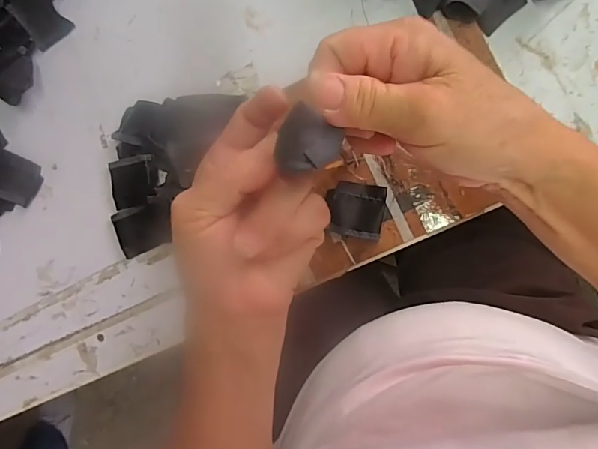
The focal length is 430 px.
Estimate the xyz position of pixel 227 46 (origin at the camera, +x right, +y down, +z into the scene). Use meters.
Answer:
(-0.072, -0.180, 0.411)

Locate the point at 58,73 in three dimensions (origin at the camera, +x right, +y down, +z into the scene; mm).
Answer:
(-258, -163, 439)

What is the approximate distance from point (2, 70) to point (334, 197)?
359 millimetres

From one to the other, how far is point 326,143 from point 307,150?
0.034 ft

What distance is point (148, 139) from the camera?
1.367ft

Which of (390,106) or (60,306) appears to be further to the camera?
(60,306)

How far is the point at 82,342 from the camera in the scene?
1.491 feet

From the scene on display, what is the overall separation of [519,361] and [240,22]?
1.239 feet

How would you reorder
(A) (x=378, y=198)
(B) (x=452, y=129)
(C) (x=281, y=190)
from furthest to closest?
1. (A) (x=378, y=198)
2. (C) (x=281, y=190)
3. (B) (x=452, y=129)

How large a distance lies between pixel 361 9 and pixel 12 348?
506 mm

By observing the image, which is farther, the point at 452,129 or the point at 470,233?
the point at 470,233

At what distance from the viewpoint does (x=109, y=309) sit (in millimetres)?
449

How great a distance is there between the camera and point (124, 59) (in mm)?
429

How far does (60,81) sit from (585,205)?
478 millimetres

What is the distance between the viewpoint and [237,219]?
198 mm

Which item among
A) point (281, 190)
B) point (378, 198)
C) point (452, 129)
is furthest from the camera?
point (378, 198)

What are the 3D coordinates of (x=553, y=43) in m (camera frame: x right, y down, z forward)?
(0.226, -0.162, 0.370)

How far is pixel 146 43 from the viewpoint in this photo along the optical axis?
0.43m

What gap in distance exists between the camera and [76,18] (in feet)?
1.42

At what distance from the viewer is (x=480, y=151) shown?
175 mm

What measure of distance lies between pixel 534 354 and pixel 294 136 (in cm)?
28.6

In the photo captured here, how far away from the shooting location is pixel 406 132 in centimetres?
17.4

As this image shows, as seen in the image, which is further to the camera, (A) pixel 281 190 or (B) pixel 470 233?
(B) pixel 470 233
